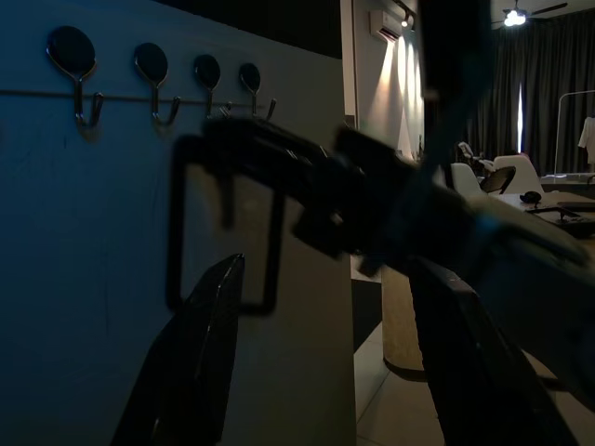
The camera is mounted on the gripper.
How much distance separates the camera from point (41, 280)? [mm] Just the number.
161
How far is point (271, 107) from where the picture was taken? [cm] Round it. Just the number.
29
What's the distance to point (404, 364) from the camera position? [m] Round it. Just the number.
0.40
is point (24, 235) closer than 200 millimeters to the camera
yes
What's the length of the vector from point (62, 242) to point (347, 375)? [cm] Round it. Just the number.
35
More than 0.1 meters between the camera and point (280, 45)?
yes
